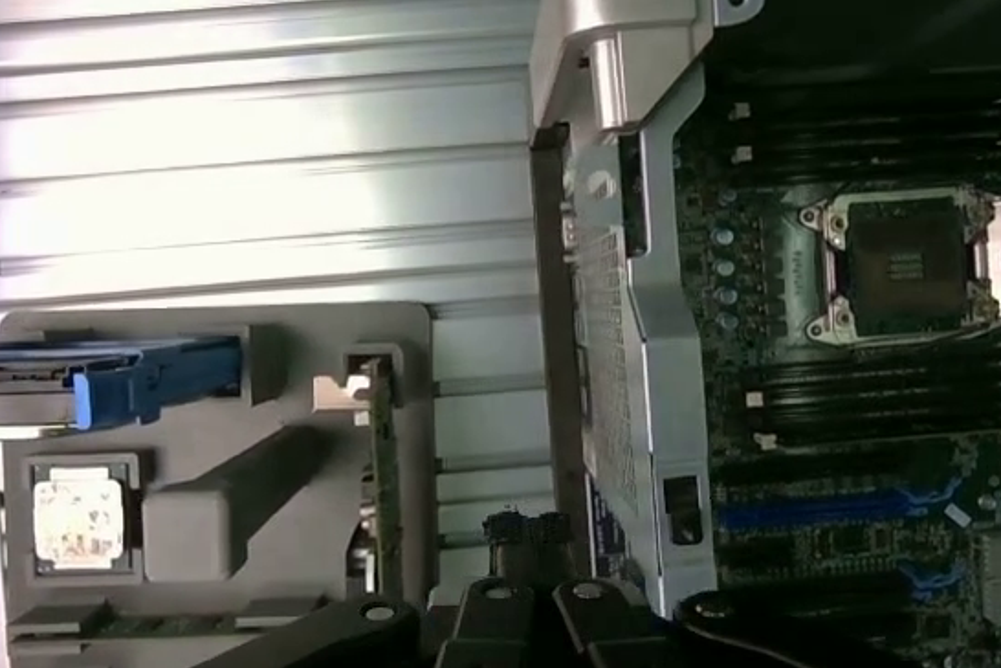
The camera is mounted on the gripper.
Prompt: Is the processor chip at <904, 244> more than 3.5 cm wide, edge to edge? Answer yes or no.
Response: yes

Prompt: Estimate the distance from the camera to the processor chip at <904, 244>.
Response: ~35.4 cm

